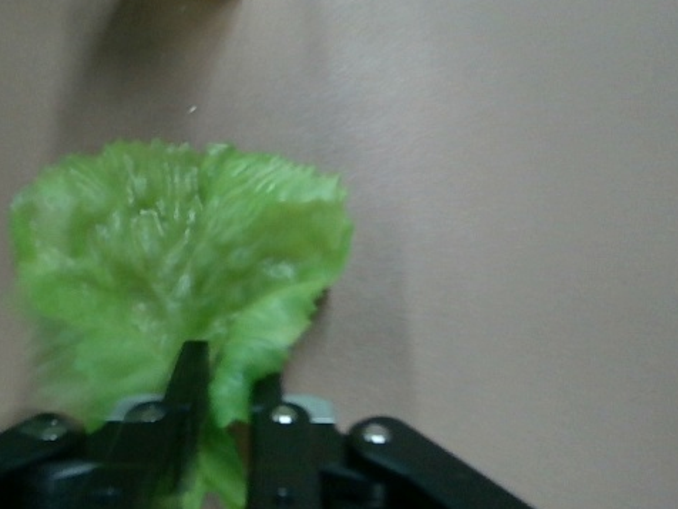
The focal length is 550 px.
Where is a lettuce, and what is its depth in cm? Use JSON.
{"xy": [155, 244], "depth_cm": 15.3}
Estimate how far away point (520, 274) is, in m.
0.170
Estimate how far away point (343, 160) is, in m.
0.187
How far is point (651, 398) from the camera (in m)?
0.155
